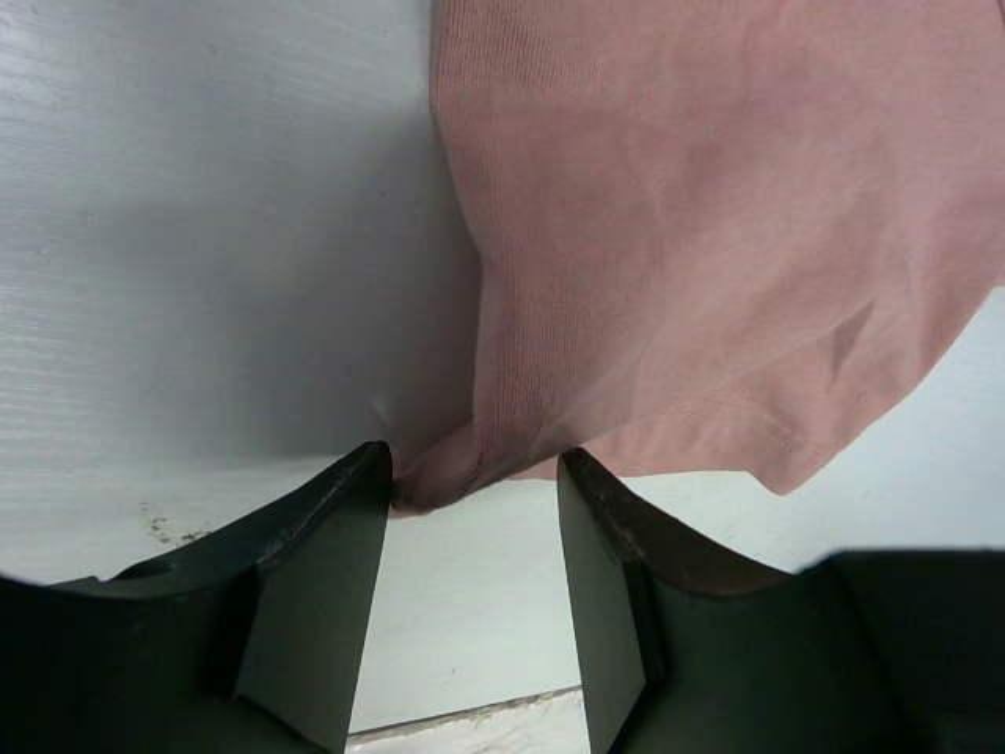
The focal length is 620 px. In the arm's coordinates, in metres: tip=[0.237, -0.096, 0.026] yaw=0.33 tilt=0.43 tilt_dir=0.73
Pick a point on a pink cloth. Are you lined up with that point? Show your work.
Pink cloth: at (734, 204)
Spot straight below the gripper: (473, 456)
Offset right in the image ~ 0.060 m
Offset up in the image ~ 0.055 m
Image right, in the arm's axes = (cos(yaw), sin(yaw)) = (cos(0.33), sin(0.33)) = (0.946, 0.324)
Image up, in the arm's axes = (-sin(yaw), cos(yaw)) = (-0.324, 0.946)
Move = offset right * image right + offset up * image up = 0.060 * (0.946, 0.324) + 0.055 * (-0.324, 0.946) = (0.039, 0.071) m
New position = tip + move = (0.237, -0.096) + (0.039, 0.071) = (0.276, -0.025) m
Distance to move = sqrt(0.039**2 + 0.071**2) = 0.081 m
Lined up (within 0.02 m)? 0.081 >= 0.02, so no
